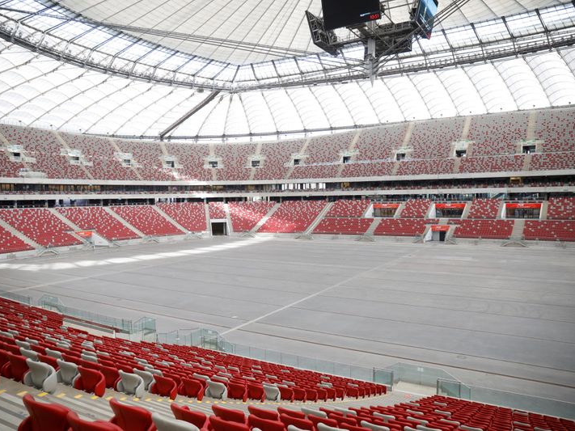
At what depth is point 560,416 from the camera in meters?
10.9

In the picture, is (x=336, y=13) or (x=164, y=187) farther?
(x=164, y=187)

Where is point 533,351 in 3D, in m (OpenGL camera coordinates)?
(9.99, -5.53, -16.73)

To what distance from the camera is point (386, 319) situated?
69.8ft

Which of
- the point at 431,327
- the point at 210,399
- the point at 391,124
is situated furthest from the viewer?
the point at 391,124

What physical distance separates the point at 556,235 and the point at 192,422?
55.8 m

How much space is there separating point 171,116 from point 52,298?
54.3 meters

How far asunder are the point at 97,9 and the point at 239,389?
39.3m

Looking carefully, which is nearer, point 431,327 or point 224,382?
point 224,382

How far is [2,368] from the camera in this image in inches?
224

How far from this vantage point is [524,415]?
1089 cm

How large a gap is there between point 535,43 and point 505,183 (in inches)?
859

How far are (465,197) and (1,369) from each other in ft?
209

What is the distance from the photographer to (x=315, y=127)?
7553cm

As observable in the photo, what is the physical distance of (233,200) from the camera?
253ft

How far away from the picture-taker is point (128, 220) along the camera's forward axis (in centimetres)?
6061

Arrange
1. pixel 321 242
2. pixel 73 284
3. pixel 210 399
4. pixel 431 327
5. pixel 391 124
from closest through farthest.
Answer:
pixel 210 399
pixel 431 327
pixel 73 284
pixel 321 242
pixel 391 124

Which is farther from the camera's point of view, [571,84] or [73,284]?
[571,84]

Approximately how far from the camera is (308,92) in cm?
6500

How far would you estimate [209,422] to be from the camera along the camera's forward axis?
367 cm

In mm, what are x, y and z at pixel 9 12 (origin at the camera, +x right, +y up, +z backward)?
(-24108, 17583, -34950)

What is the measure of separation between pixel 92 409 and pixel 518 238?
54.4 m

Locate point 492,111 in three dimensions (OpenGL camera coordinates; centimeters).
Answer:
(3158, 1605, -6321)
